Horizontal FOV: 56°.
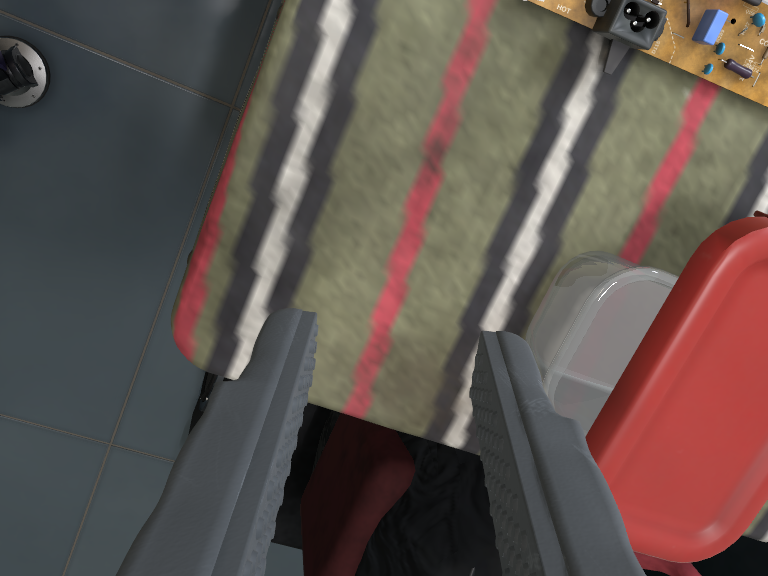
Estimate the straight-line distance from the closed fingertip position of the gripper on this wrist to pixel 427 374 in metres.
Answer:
0.225

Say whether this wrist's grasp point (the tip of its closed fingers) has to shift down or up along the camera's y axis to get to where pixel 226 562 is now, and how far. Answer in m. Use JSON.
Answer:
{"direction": "down", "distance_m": 0.018}

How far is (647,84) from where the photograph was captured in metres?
0.349

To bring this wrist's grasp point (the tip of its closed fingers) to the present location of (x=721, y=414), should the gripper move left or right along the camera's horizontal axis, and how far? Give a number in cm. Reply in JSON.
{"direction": "right", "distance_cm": 15.4}

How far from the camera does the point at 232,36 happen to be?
1.011 m

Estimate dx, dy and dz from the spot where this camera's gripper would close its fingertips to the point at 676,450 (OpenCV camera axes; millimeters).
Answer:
(135, 61, 170)

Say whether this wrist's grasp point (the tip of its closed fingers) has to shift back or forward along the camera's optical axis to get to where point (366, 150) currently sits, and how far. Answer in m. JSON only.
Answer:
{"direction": "forward", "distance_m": 0.173}

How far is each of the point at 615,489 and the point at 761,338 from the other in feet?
0.314

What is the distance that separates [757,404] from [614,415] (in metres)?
0.069

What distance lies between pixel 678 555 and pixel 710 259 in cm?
15.4

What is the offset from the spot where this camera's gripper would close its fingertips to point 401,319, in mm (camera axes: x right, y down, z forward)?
(7, 1, 207)

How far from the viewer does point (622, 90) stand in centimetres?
34.7

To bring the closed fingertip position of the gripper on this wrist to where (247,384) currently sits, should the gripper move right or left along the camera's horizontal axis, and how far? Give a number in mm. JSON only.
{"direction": "left", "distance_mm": 27}

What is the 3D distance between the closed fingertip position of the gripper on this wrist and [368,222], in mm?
191

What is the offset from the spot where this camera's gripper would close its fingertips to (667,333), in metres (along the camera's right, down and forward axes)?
(0.121, 0.005, 0.146)

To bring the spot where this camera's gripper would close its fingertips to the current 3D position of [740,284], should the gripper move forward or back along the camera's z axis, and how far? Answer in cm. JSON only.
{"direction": "forward", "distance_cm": 14.2}

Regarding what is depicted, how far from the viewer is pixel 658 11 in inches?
12.31

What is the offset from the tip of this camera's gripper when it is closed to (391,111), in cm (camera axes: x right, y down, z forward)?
(0.1, -9.7, 16.8)

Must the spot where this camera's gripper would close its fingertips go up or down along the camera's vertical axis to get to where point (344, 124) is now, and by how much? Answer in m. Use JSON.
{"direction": "up", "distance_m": 0.091}

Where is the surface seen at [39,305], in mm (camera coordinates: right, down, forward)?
(-531, 27, 1110)
